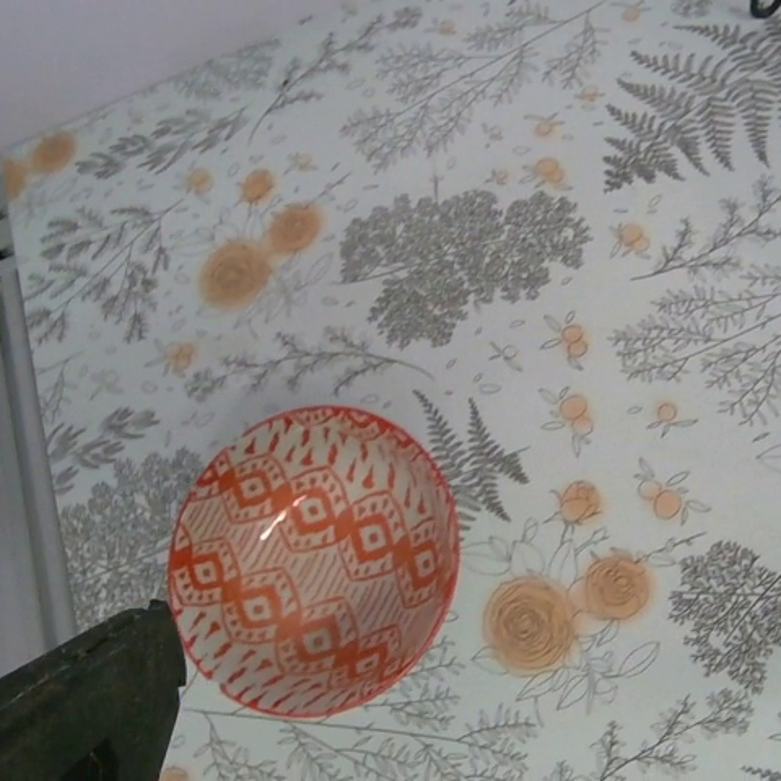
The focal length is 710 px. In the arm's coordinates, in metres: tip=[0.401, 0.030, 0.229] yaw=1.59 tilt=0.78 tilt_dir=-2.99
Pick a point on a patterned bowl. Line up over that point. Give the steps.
Patterned bowl: at (311, 562)
Where the gripper would land: (574, 637)
Gap right in the picture ≈ -0.116 m
Gap up in the picture ≈ 0.032 m
Picture right, in the arm's axes = (cos(yaw), sin(yaw)) = (cos(1.59), sin(1.59)) = (-0.019, 1.000)
Picture up, in the arm's axes = (-sin(yaw), cos(yaw)) = (-1.000, -0.019)
Move = gap right × picture right + gap up × picture up = -0.116 × (-0.019, 1.000) + 0.032 × (-1.000, -0.019) = (-0.030, -0.117) m
New position = tip + move = (0.401, 0.030) + (-0.030, -0.117) = (0.371, -0.087) m
Length of the move = √((-0.030)² + (-0.117)²) = 0.121 m
Lined up already (within 0.02 m)? 0.121 ≥ 0.02, so no
